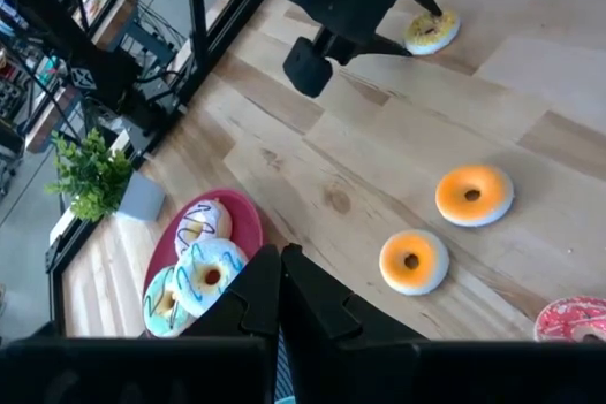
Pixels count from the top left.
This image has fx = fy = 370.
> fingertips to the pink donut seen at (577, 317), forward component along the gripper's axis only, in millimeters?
74
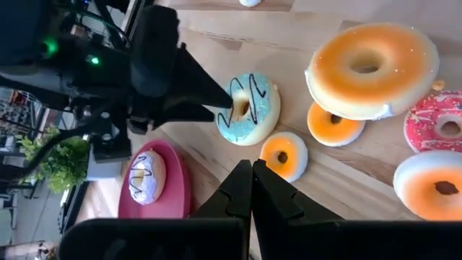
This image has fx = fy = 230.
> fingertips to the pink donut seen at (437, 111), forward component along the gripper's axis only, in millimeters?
52
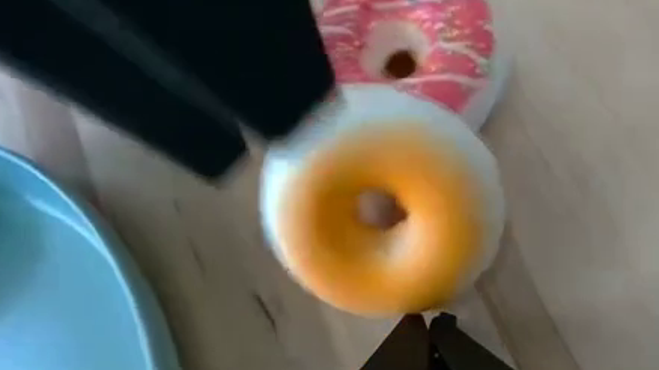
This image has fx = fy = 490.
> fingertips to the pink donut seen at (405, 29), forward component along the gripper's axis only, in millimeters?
33
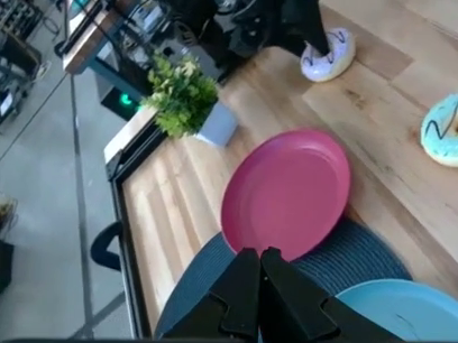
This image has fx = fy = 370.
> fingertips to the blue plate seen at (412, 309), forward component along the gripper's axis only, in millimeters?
194
